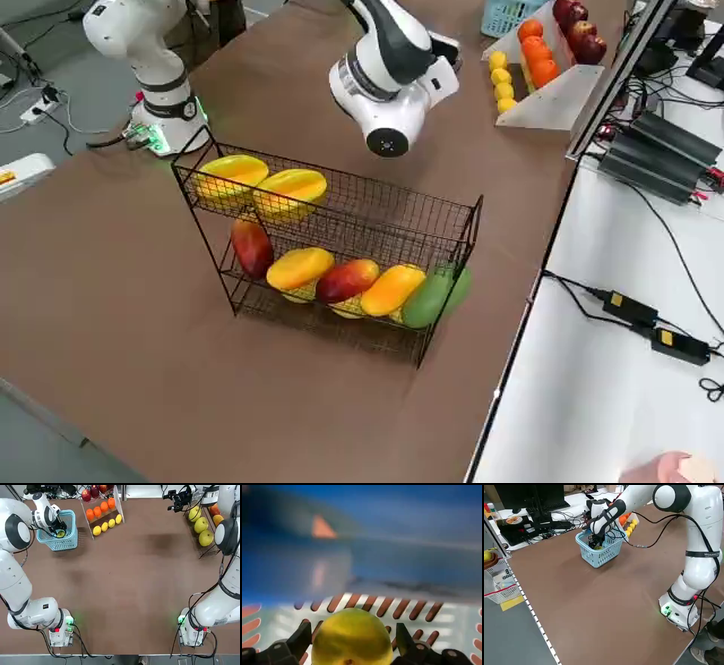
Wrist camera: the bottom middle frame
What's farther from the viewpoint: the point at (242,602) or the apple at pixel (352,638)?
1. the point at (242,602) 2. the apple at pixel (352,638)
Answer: 1.
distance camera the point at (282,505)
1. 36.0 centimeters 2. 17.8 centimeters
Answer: 2.
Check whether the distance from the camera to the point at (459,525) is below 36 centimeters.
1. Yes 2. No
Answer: 1.
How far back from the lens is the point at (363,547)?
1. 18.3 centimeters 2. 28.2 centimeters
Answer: 1.
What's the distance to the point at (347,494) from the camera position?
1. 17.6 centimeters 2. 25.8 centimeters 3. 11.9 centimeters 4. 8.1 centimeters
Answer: 1.
